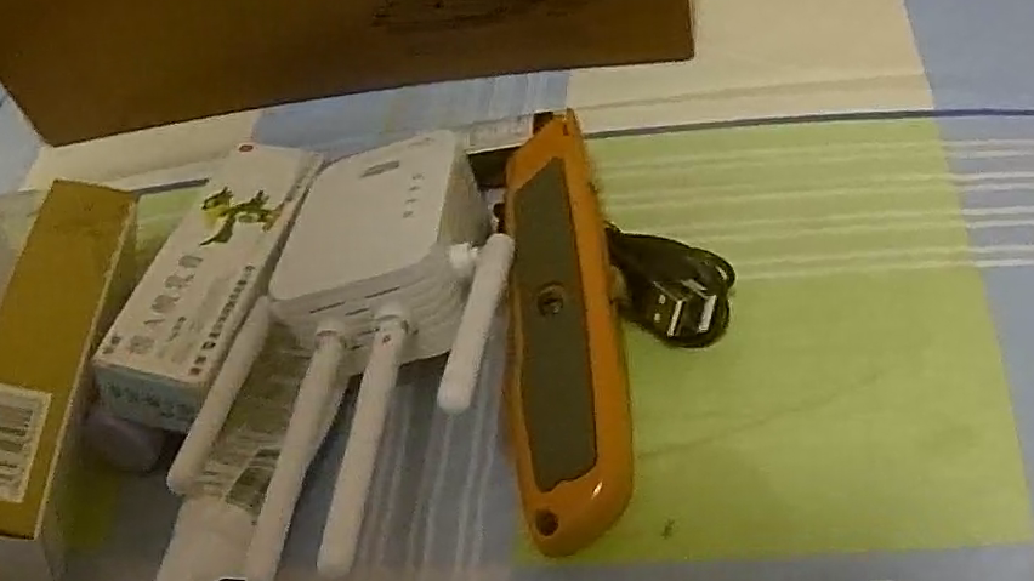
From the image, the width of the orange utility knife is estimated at 33mm.
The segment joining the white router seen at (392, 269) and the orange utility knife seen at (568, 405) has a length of 63mm.
